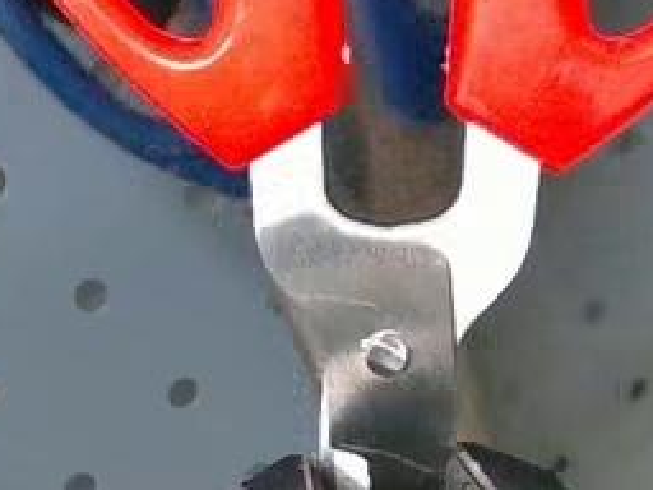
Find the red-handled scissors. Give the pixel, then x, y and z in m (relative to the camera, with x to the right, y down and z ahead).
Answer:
[289,8], at (-0.003, -0.018, 0.083)

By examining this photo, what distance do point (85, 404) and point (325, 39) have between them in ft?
0.321

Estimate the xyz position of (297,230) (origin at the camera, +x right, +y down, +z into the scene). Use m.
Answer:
(-0.003, -0.001, 0.097)

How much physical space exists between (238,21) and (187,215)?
0.266 ft

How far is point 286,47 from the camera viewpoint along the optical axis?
85 millimetres

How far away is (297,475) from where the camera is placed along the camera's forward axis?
0.088 meters

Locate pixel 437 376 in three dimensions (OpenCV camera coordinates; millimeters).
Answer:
(11, 13, 101)

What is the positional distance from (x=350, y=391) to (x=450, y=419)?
0.011 metres

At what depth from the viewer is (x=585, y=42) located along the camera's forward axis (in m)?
0.087

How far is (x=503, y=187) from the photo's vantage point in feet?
0.322

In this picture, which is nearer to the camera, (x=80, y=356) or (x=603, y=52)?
(x=603, y=52)

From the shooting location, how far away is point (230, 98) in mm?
87

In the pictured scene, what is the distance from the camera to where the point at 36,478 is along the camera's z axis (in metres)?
0.163

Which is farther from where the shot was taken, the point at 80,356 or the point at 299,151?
the point at 80,356

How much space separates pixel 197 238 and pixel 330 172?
0.227ft

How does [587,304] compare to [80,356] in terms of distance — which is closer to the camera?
[80,356]

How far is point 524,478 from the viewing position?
87 millimetres

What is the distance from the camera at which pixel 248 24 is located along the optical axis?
0.275 ft
